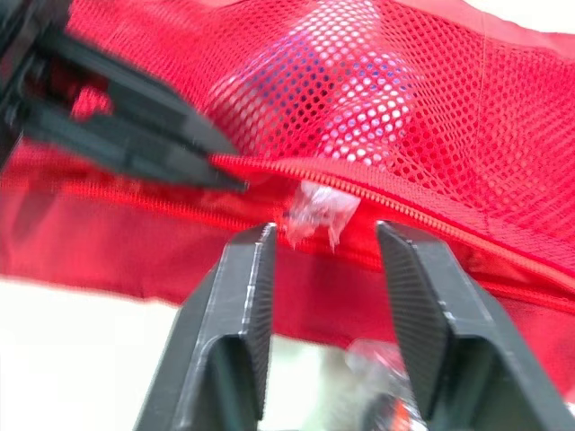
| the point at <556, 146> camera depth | 0.145 metres |
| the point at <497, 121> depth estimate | 0.150 metres |
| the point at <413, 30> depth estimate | 0.159 metres |
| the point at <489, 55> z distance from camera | 0.162 metres |
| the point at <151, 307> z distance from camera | 0.134 metres |
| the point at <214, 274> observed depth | 0.069 metres |
